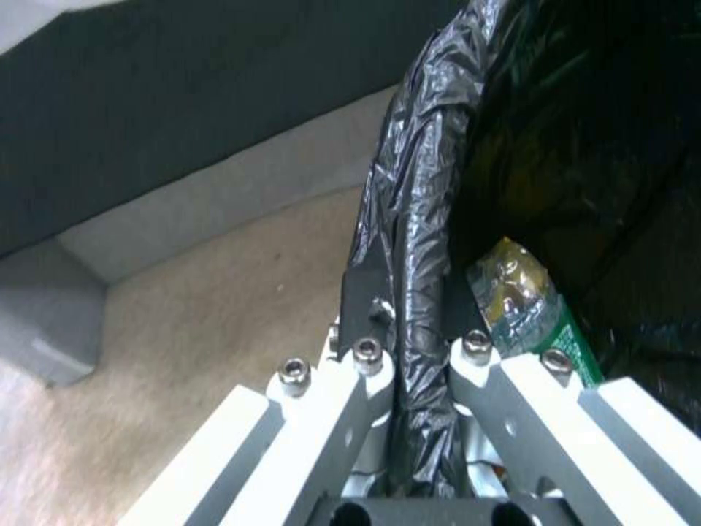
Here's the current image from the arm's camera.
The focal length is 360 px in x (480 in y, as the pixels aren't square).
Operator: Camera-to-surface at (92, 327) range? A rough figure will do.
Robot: 20 in
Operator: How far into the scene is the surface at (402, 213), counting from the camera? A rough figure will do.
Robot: 4 in
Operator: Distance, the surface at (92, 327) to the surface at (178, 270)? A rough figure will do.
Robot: 5 in
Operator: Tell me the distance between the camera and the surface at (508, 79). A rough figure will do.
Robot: 5 in
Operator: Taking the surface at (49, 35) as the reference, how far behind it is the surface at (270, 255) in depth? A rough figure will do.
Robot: 12 in
